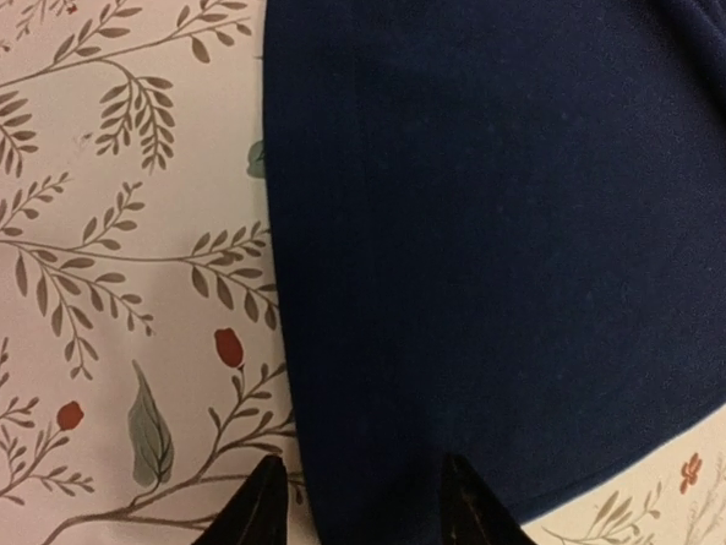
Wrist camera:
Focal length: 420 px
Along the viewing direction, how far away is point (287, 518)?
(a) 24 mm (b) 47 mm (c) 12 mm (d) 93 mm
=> d
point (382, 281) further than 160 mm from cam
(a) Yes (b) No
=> b
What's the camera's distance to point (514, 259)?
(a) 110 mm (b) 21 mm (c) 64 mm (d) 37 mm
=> a
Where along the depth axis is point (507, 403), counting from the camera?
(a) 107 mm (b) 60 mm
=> a
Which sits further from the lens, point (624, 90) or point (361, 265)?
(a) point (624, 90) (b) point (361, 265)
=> a
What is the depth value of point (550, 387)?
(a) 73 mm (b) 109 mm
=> b
